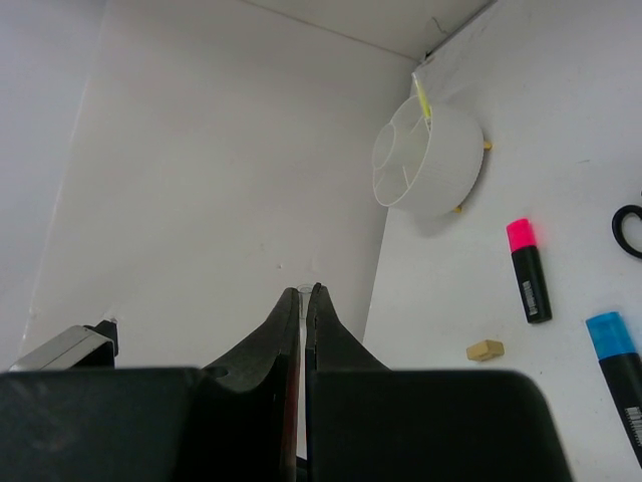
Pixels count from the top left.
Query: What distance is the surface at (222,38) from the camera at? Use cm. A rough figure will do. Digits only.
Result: 69
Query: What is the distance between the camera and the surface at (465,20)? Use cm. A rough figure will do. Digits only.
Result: 65
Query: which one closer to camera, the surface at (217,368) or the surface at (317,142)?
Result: surface at (217,368)
